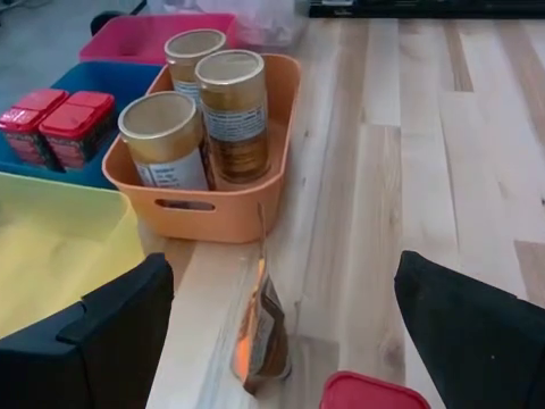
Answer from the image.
To aim the arm at the red lid near (355, 391), jog it 0.038 metres to the right and 0.081 metres down.
Relative to the jaws, the side-to-side position of the orange tray near (227, 223) is 0.029 metres to the left.
The forward distance from the fingertips along the approach axis to the orange tray near (227, 223) is 0.176 metres.
